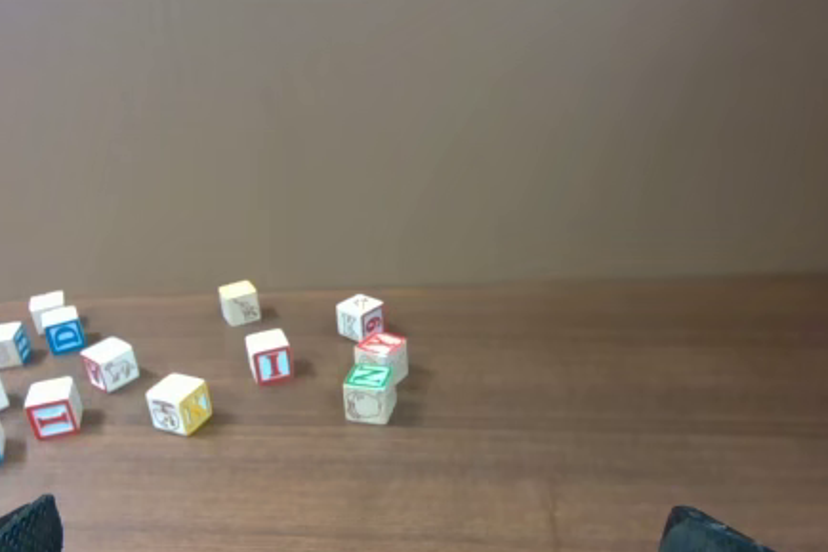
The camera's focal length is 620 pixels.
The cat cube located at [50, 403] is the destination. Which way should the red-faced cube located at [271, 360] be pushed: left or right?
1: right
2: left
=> 2
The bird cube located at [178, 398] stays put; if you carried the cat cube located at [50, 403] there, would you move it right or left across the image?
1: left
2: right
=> 2
